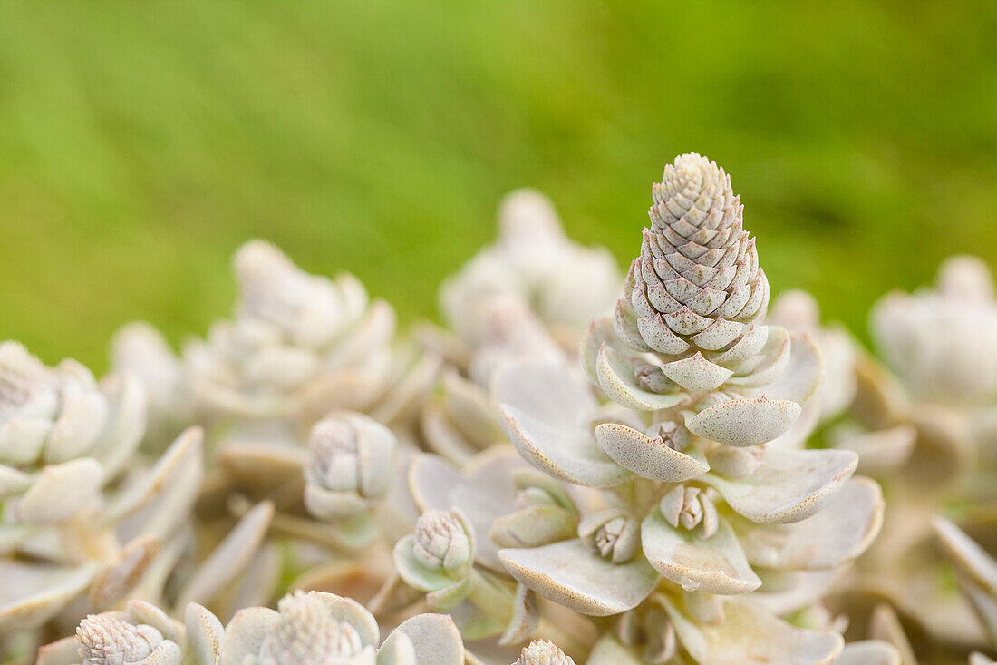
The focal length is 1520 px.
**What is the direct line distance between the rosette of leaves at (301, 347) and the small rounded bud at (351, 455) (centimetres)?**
5

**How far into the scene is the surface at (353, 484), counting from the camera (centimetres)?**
22

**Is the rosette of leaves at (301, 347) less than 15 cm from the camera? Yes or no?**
No.

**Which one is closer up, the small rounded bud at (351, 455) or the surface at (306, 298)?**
small rounded bud at (351, 455)

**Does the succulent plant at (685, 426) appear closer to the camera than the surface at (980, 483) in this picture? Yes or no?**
Yes.

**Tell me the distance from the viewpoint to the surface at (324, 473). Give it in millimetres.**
223

